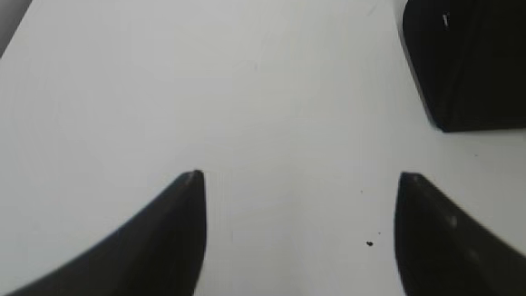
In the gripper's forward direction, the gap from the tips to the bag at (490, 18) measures 0.22 meters.
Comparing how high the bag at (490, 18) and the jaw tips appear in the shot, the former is higher.
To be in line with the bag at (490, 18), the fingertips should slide 0.14 meters to the right.
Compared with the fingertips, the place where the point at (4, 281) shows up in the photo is lower.
